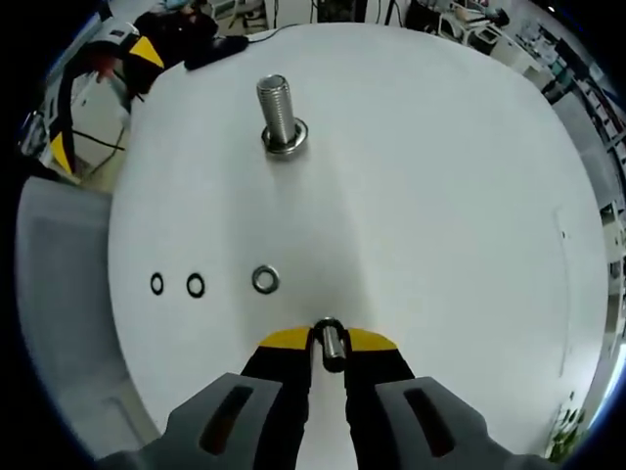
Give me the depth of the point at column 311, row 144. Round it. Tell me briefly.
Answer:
6 inches from the camera.
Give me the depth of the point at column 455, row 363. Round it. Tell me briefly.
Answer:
5 inches from the camera.
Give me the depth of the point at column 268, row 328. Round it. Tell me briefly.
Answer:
5 inches from the camera.
